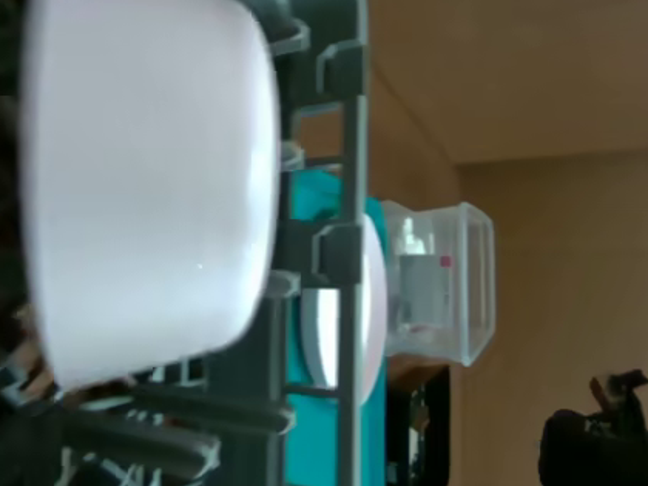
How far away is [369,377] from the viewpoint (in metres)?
0.506

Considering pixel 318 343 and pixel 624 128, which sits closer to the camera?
pixel 318 343

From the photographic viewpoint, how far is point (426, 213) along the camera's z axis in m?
0.577

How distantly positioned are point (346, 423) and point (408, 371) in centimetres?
51.8

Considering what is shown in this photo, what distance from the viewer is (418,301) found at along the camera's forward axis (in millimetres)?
571

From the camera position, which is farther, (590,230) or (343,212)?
(590,230)

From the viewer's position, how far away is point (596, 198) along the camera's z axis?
3.670 ft

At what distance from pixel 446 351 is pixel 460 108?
38.2 centimetres

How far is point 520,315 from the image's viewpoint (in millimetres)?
1169

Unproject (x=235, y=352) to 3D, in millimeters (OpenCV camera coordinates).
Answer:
(-46, 56, 254)

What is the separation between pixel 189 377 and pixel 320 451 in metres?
0.223

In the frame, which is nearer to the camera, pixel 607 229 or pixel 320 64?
pixel 320 64

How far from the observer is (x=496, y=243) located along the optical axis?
1200mm

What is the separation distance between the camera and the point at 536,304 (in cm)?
115.8

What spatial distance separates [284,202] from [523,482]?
1.153 m

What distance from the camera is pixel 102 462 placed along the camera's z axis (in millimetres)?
200

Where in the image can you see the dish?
(148,156)

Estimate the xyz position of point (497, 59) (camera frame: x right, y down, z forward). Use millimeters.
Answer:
(195, -206, 574)
